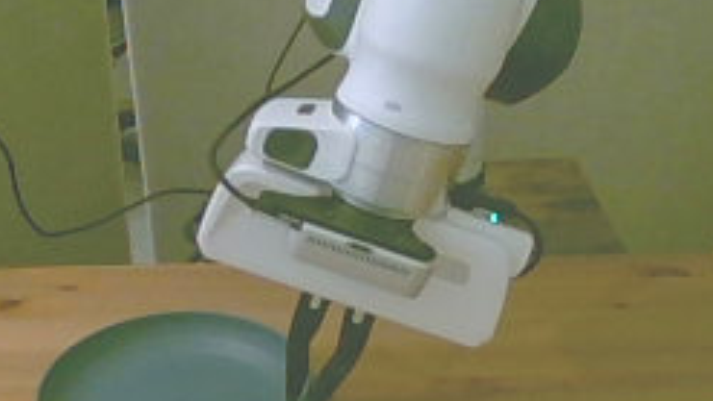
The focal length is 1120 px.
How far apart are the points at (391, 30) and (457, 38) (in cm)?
3.7
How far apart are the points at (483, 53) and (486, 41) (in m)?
0.007
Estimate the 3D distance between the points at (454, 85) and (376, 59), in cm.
4.6
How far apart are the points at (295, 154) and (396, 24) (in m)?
0.096
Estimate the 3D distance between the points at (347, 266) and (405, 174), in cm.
8.1
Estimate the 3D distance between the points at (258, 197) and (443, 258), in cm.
12.1
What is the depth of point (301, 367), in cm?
74.9
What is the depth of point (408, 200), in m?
0.656
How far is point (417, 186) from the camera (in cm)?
65.2
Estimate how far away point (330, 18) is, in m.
0.671
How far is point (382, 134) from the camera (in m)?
0.638
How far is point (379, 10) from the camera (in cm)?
62.3
